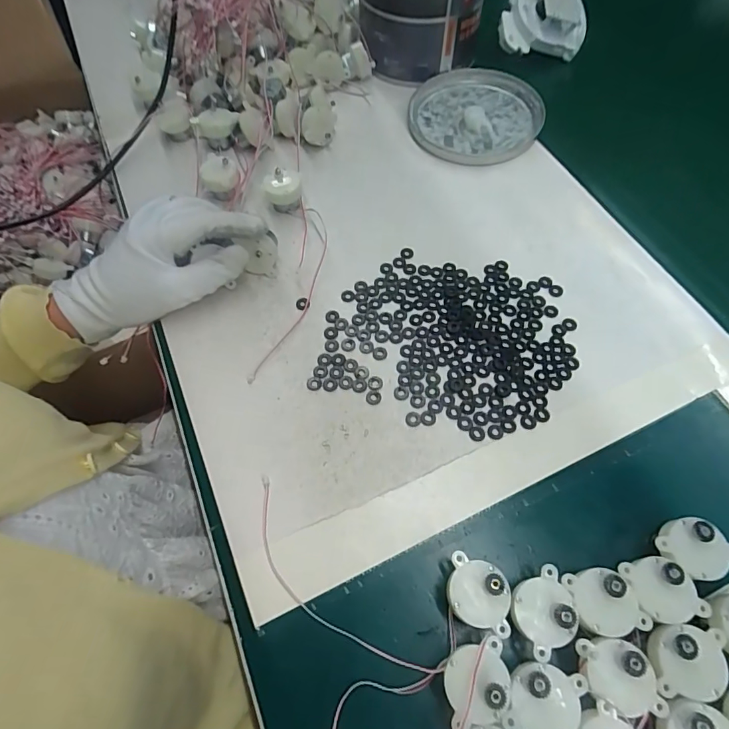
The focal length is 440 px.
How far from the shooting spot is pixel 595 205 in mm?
386

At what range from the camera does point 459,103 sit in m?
0.454

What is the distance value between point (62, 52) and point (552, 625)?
2.646 feet

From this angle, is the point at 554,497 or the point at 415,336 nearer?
the point at 554,497

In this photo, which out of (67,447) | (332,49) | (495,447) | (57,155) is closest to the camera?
(67,447)

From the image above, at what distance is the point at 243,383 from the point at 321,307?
0.084 meters

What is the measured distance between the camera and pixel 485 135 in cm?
43.6

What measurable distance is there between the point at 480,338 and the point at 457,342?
0.057ft

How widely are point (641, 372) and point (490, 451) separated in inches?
5.07

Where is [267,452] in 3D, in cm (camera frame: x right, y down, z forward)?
(-6.5, 5.9, 29.5)

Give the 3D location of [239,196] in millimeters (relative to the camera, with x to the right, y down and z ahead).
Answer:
(-114, -153, 407)

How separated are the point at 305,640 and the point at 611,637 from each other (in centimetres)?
16.1

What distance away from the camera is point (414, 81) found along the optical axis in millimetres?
460

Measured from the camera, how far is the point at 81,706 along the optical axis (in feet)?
0.617

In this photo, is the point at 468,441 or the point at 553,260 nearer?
the point at 468,441

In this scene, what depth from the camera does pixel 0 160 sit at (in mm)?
565

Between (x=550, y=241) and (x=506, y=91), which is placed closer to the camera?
(x=550, y=241)

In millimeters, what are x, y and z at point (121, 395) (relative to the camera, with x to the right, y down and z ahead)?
(-248, 32, 454)

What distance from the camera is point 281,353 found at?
1.084 ft

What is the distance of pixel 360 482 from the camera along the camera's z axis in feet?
0.939

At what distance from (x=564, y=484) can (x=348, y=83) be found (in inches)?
17.19

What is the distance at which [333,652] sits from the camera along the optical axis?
0.801 ft

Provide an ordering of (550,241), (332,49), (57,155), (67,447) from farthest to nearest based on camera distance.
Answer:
1. (57,155)
2. (332,49)
3. (550,241)
4. (67,447)
